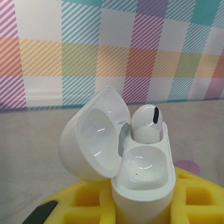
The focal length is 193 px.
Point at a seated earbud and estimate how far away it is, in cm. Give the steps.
Position in the image: (146, 123)
Opposite edges: (131, 123), (162, 123)
Size in pixels = 162 - 131 = 31 px
Actual size: about 1.4 cm
Distance from the camera = focal length * actual size / size in pixels = 193 * 1.4 / 31 = 8.7 cm
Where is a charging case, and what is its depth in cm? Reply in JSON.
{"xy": [139, 184], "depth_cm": 6.0}
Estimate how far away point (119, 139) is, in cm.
7.5
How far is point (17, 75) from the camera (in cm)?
45.3
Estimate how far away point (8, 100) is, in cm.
47.2
